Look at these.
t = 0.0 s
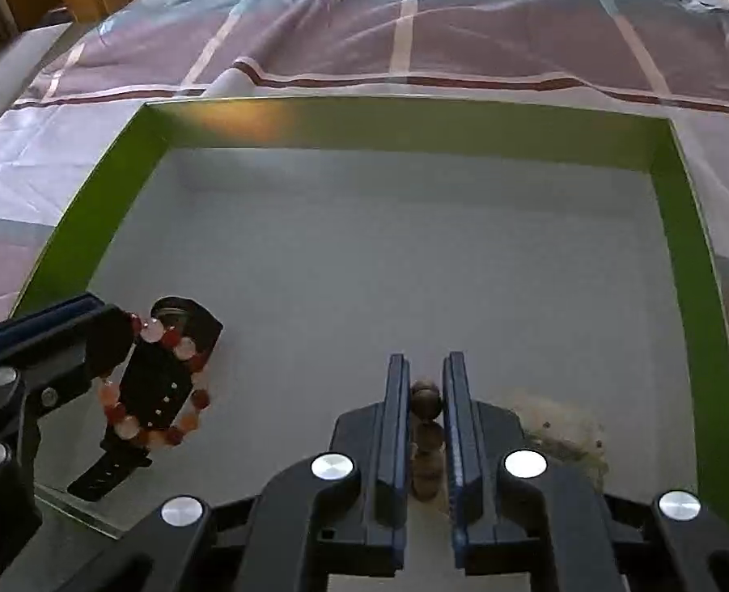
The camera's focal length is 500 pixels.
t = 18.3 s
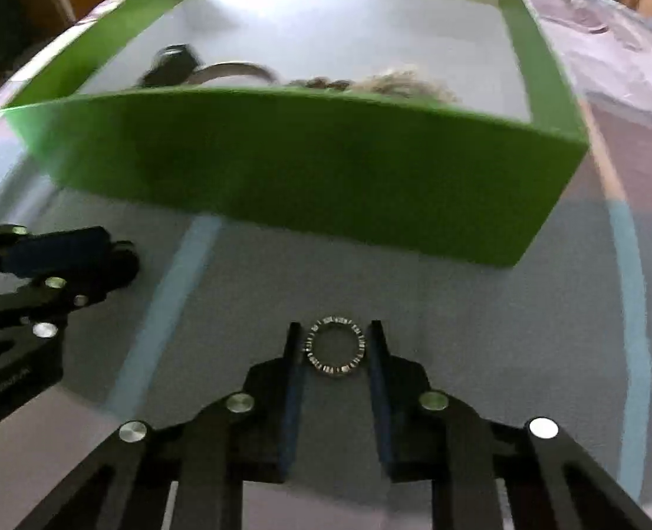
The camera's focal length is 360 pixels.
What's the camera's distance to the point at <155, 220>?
~0.168 m
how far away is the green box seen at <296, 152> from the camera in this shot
~0.112 m
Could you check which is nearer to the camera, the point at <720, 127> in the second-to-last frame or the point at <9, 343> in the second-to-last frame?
the point at <9, 343> in the second-to-last frame
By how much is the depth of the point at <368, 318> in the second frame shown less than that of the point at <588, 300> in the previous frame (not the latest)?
0.084 m
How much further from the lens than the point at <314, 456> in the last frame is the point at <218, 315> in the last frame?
~0.029 m
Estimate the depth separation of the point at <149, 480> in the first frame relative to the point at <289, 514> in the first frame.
~0.130 m
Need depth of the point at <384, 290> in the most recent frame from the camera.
~0.140 m
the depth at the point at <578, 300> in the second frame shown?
~0.128 m
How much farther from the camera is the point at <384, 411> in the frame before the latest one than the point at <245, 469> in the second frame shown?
0.033 m
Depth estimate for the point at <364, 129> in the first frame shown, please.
~0.230 m
